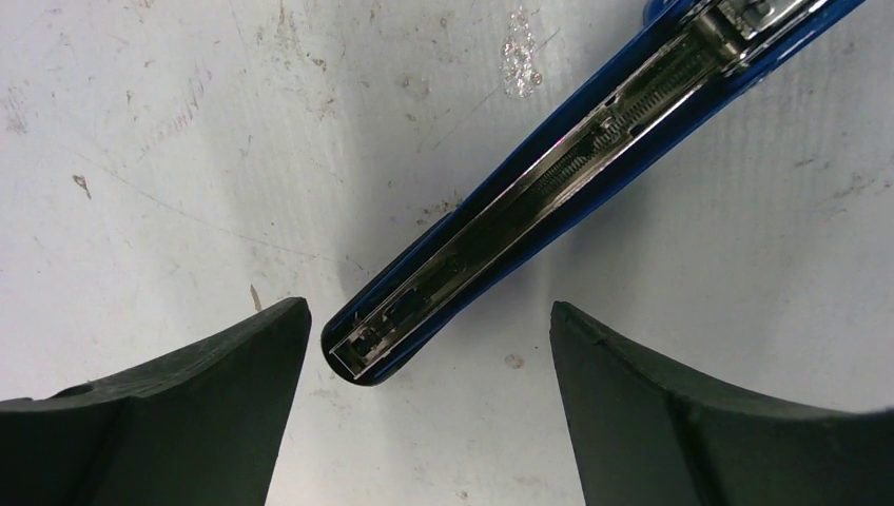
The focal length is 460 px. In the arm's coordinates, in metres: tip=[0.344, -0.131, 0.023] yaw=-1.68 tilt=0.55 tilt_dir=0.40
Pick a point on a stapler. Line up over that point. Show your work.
Stapler: pixel (548, 169)
Where the gripper would land: (428, 310)
Offset right in the image ≈ 0.035 m
Offset up in the image ≈ 0.050 m
Image right, in the arm's axes = (cos(yaw), sin(yaw)) = (cos(-1.68), sin(-1.68)) = (-0.109, -0.994)
Image up, in the arm's axes = (-sin(yaw), cos(yaw)) = (0.994, -0.109)
Move = offset right · image right + offset up · image up = 0.035 · (-0.109, -0.994) + 0.050 · (0.994, -0.109) = (0.046, -0.040) m
Goal = tip + move = (0.344, -0.131) + (0.046, -0.040) = (0.390, -0.171) m
Length of the move = √(0.046² + (-0.040)²) = 0.061 m
Lined up before the move (within 0.02 m)? 0.061 ≥ 0.02, so no
